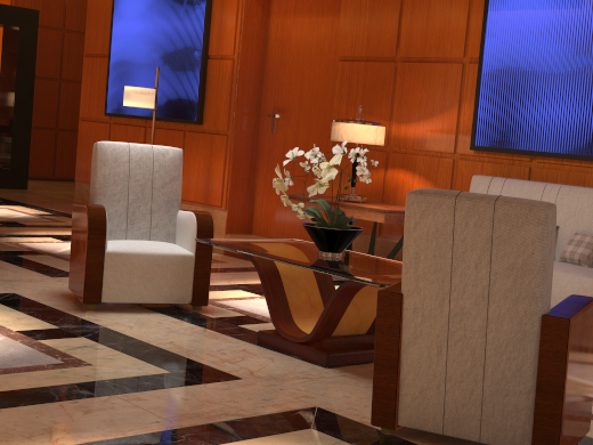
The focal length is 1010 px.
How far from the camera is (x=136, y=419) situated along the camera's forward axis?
3853 millimetres

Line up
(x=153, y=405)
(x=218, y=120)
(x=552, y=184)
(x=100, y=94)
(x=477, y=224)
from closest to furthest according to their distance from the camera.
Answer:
(x=477, y=224)
(x=153, y=405)
(x=552, y=184)
(x=218, y=120)
(x=100, y=94)

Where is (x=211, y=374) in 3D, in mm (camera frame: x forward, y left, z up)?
(4625, 379, -687)

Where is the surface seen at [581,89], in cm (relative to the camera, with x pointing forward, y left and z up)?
(737, -212, 99)

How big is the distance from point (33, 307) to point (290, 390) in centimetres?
208

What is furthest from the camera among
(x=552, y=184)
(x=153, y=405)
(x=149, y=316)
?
(x=552, y=184)

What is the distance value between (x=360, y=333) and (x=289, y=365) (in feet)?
1.64

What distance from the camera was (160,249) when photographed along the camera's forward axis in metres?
6.08

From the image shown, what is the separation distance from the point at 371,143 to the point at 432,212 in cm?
470

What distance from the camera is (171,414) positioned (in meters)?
3.94

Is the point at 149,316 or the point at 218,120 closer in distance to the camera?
the point at 149,316

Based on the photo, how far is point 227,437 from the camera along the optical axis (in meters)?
3.70

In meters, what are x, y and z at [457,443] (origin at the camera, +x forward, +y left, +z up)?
(3.82, -0.62, -0.84)

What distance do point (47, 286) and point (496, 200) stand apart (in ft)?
12.9

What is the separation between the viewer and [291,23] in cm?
1061

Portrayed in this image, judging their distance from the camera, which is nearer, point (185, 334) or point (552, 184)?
point (185, 334)

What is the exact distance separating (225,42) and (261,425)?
24.6ft

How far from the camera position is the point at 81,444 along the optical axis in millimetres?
3517

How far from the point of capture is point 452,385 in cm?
367

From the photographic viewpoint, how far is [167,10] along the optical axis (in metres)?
11.6

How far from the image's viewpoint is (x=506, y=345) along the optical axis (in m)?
3.53

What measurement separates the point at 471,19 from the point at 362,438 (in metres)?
5.25
